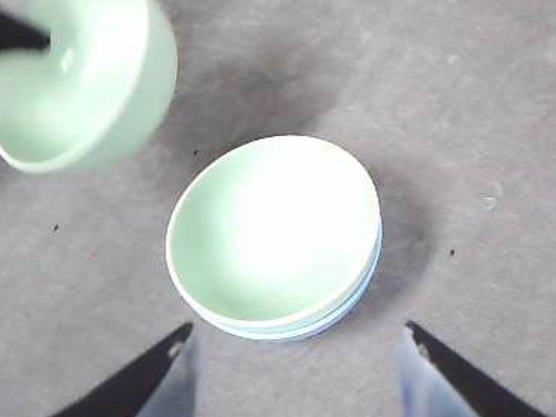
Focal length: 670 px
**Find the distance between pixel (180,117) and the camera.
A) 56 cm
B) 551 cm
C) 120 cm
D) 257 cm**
A) 56 cm

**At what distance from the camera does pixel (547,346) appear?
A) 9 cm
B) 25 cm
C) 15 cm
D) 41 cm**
D) 41 cm

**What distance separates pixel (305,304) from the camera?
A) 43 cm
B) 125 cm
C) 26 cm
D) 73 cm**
A) 43 cm

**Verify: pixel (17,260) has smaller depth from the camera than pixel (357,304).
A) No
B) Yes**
A) No

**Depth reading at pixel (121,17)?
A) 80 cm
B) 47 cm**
B) 47 cm

